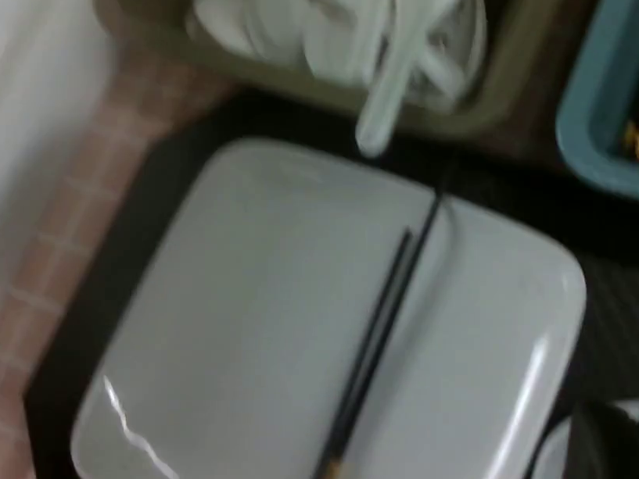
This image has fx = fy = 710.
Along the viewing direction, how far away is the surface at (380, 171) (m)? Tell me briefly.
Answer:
Roughly 0.41 meters.
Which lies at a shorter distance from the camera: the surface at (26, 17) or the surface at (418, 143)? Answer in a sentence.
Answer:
It's the surface at (26, 17).
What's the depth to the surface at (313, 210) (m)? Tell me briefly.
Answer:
About 0.42 meters from the camera.
